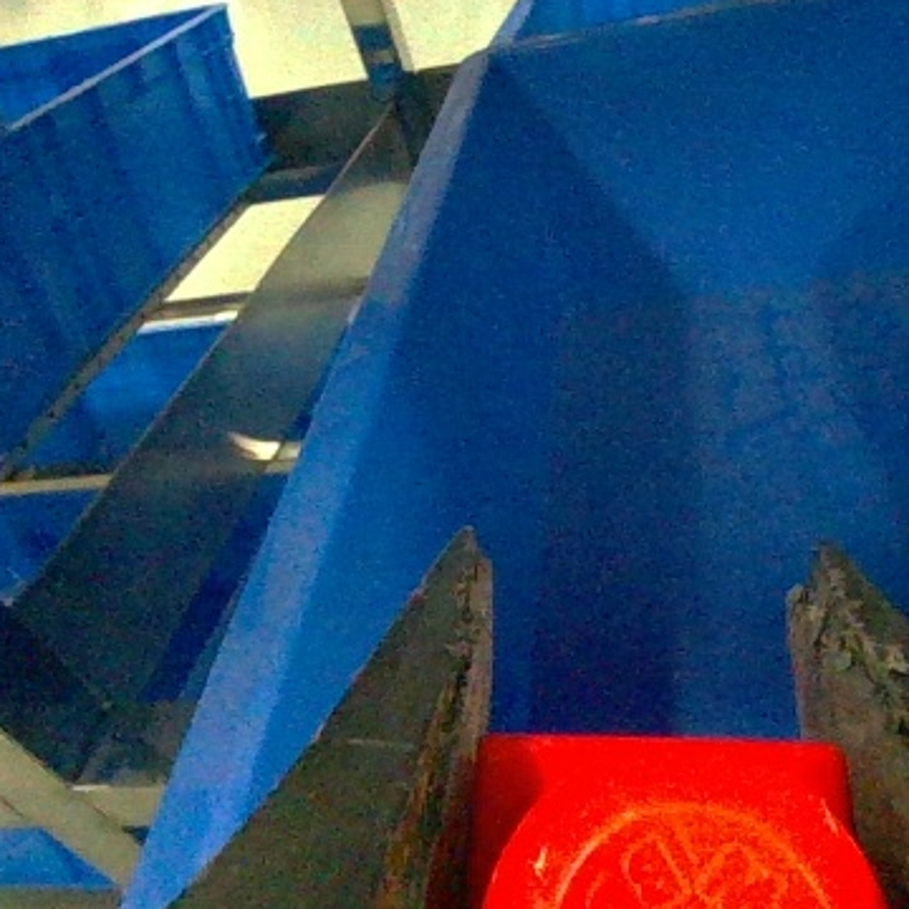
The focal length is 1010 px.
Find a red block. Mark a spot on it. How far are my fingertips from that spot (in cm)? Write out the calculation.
Where the fingertips would meet: at (640, 565), depth: about 10.1 cm
Red block: at (662, 834), depth: about 7.0 cm
Forward = object depth - fingertip depth = 7.0 - 10.1 = -3.1 cm
Right of the fingertips: about -0.1 cm
Down from the fingertips: about 1.2 cm
Total distance = sqrt(forward^2 + right^2 + down^2) = sqrt((-3.1)^2 + (-0.1)^2 + 1.2^2) = 3.3 cm
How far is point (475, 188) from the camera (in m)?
0.445
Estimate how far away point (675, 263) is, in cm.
60.0
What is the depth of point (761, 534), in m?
0.446
